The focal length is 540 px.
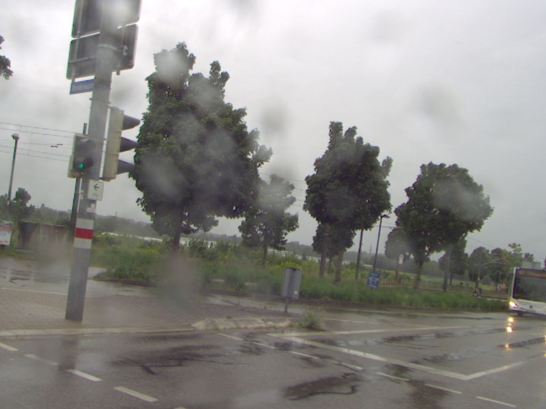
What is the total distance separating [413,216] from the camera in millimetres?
37707

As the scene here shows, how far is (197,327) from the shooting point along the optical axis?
9609 mm

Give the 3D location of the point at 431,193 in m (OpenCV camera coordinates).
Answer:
(10.83, -0.71, 38.71)

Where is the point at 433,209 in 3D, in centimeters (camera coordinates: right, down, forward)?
(1085, 40, 3831)

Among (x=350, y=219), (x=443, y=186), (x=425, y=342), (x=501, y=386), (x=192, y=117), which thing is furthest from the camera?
(x=443, y=186)

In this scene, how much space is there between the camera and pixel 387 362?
9.12m

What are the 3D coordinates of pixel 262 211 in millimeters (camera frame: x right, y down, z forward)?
(-947, 629, 48467)

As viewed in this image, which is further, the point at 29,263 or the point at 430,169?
the point at 430,169

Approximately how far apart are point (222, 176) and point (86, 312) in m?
13.3

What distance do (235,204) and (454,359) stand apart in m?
13.4

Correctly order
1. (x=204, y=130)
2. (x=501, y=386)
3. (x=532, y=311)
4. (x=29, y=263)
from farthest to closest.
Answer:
(x=532, y=311)
(x=204, y=130)
(x=29, y=263)
(x=501, y=386)

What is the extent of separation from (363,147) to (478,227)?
14.7 m

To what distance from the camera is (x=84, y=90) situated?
29.5 feet

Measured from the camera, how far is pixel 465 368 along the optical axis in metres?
9.74

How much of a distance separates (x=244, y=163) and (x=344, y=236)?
10.9 metres

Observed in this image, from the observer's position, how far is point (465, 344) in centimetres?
1371

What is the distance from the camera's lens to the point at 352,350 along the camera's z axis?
972cm

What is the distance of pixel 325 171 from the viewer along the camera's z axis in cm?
3032

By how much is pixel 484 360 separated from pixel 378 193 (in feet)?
62.7

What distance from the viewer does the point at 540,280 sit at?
3463cm

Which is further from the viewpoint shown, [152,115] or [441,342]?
[152,115]

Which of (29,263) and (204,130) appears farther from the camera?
(204,130)

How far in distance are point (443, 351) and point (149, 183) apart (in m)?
13.2
